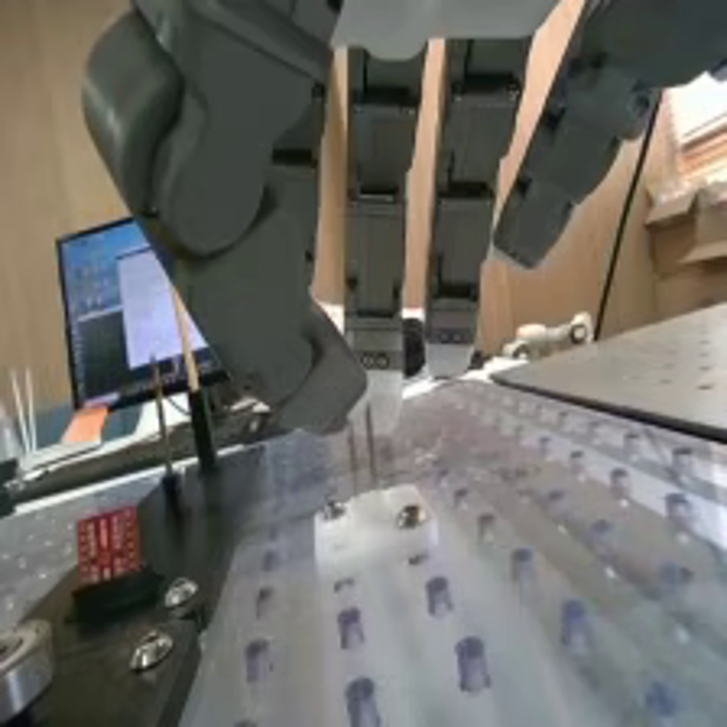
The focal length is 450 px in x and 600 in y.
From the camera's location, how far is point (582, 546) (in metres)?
0.122

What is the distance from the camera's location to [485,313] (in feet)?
8.830

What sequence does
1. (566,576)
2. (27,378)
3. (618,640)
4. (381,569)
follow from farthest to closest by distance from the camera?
(27,378) → (381,569) → (566,576) → (618,640)

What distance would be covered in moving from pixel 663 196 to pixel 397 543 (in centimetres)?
347.7

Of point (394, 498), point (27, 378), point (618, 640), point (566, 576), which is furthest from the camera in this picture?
point (27, 378)

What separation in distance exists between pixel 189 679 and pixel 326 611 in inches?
1.43

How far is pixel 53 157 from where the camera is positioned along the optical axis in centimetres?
259.2

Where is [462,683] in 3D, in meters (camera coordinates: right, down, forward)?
(0.019, 0.049, 0.090)

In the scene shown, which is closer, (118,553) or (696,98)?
(118,553)

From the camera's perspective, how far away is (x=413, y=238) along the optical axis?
2625mm

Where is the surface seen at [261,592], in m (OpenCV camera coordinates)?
(-0.035, 0.056, 0.143)

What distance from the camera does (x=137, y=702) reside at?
0.097 metres

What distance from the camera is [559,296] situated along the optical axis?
2.913 meters

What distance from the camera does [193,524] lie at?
20.0 centimetres

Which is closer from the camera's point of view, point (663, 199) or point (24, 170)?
point (24, 170)

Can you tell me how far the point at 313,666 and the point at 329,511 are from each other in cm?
6.4

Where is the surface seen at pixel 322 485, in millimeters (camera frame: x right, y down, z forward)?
(-23, 47, 226)

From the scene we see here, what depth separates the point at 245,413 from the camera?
974 millimetres

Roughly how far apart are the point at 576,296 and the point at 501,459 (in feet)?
10.009

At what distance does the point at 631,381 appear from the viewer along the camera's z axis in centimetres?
26.2

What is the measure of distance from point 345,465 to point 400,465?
3.7cm

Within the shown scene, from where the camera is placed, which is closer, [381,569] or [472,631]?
[472,631]

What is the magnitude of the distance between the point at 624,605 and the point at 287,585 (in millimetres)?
95
